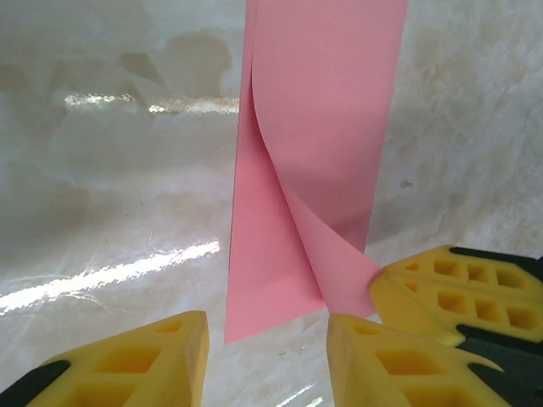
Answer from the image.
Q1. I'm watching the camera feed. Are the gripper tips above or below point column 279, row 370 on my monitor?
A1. above

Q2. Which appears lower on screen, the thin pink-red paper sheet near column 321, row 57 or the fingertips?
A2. the fingertips

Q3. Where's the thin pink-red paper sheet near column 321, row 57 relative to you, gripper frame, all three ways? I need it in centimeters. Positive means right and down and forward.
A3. [2.3, -6.7, 9.5]

